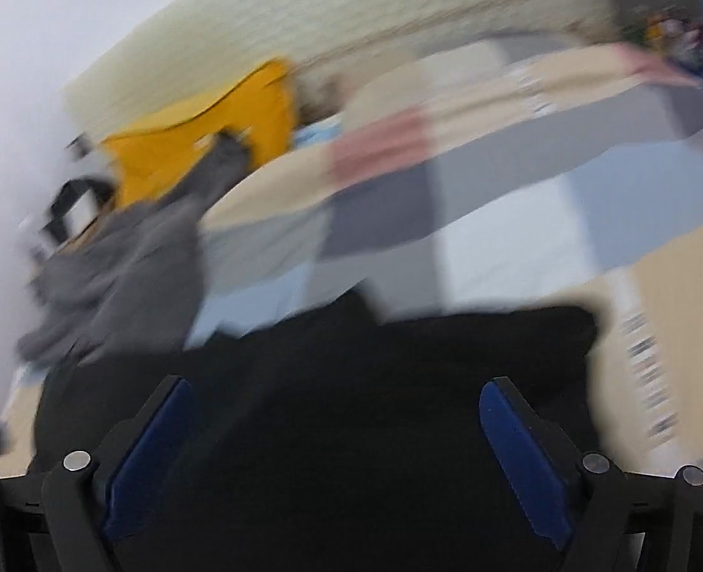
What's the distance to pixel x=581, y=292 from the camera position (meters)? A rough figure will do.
0.36 meters
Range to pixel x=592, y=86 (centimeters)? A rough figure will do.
53 centimeters
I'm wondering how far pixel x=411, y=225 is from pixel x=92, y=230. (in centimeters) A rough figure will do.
117 centimeters
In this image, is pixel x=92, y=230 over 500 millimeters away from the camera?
yes
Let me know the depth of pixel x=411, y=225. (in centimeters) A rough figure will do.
53 centimeters
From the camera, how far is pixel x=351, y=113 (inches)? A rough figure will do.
31 inches
